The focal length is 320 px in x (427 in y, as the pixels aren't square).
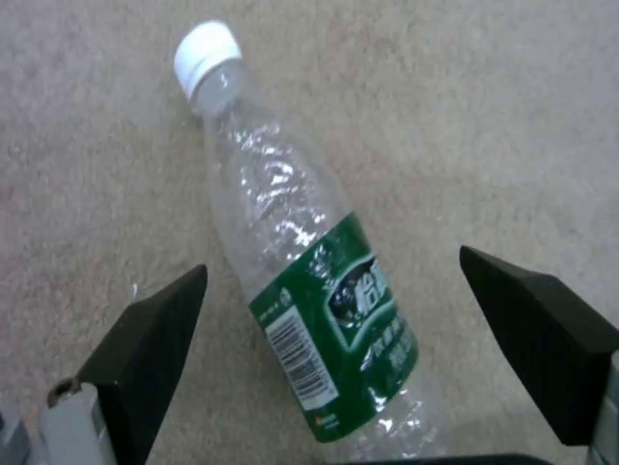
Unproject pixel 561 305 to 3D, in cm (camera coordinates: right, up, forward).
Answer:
(6.8, -1.5, 8.4)

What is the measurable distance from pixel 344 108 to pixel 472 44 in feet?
0.381

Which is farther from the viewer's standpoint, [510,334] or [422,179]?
[422,179]

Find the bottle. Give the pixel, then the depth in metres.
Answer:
(309, 271), 0.118 metres

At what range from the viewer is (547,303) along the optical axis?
0.086m

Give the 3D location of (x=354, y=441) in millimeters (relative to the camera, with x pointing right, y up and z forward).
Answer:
(18, -61, 120)

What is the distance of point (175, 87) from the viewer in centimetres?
16.4

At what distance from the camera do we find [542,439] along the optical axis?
0.718ft

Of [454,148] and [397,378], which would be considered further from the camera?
[454,148]

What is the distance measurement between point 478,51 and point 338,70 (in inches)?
4.63

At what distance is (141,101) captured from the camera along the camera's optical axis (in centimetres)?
15.8

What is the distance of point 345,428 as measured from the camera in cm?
11.8

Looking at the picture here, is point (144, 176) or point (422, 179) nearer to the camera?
point (144, 176)

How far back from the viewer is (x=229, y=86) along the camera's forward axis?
0.150 metres

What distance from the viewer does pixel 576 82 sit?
0.875 feet

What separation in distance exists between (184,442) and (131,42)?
14.9cm

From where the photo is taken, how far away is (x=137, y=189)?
0.153 m

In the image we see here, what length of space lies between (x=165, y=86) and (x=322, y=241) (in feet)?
0.347
